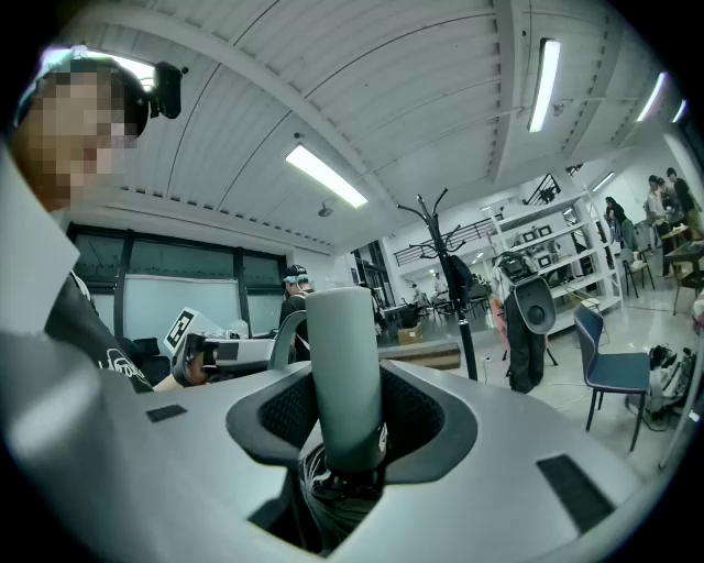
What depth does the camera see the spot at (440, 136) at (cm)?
147.2cm
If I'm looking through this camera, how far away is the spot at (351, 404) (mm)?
71mm
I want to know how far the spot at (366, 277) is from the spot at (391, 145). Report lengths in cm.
351.2cm
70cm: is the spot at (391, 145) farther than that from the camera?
yes
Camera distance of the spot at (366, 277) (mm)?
4770mm
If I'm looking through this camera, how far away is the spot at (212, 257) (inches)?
84.1in
